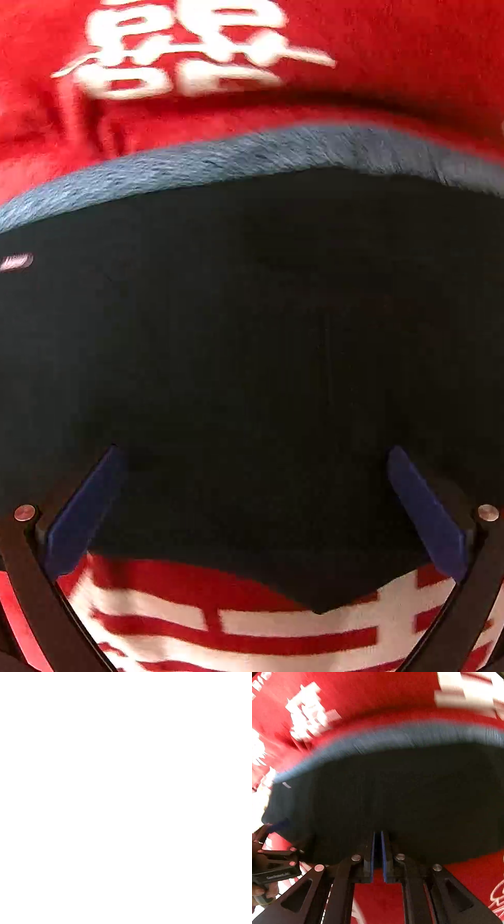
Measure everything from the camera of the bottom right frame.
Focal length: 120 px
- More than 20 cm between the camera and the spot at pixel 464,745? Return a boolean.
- False
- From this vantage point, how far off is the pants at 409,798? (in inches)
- 5.3 in.
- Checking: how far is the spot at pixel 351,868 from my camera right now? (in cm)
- 6.5 cm.
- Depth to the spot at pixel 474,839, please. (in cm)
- 9.5 cm.
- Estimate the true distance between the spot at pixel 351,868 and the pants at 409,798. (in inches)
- 3.8 in.
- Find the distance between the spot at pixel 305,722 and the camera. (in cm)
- 19.0 cm.
